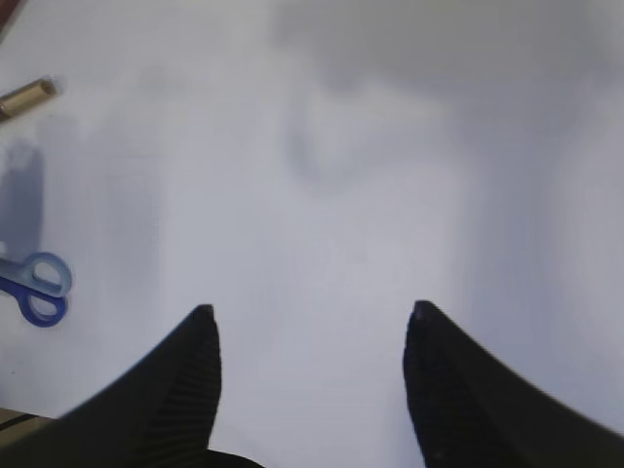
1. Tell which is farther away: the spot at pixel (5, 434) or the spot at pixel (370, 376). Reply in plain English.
It's the spot at pixel (5, 434).
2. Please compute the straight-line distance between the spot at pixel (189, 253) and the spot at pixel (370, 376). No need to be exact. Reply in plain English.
Around 14 cm.
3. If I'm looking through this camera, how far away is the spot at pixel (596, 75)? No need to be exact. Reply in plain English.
Approximately 25 cm.
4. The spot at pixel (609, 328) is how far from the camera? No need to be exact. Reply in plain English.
28 cm or so.
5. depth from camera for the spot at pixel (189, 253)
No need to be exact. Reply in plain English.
It's 32 cm away.
